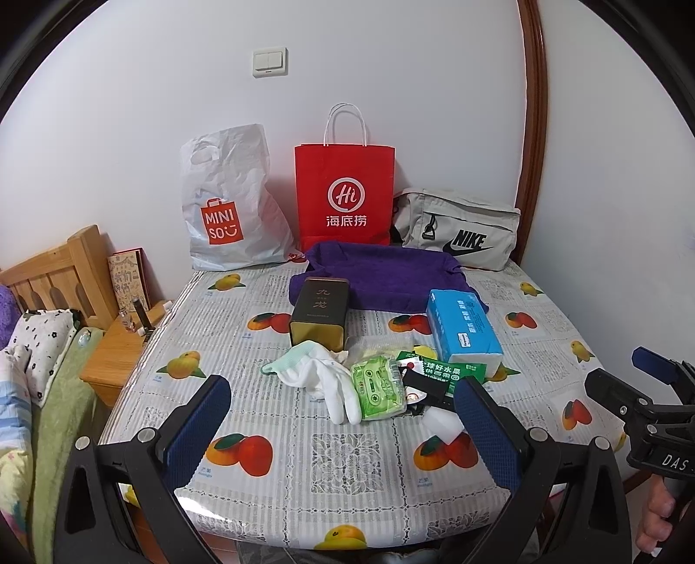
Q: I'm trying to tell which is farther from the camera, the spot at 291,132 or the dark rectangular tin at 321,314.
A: the spot at 291,132
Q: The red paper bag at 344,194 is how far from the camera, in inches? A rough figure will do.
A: 23 in
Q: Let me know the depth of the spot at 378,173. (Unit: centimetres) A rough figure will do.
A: 56 cm
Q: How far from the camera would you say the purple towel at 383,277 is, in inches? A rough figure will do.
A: 23 in
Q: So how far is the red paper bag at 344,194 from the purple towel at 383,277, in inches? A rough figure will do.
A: 8 in
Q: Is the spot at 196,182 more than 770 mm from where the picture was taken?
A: no
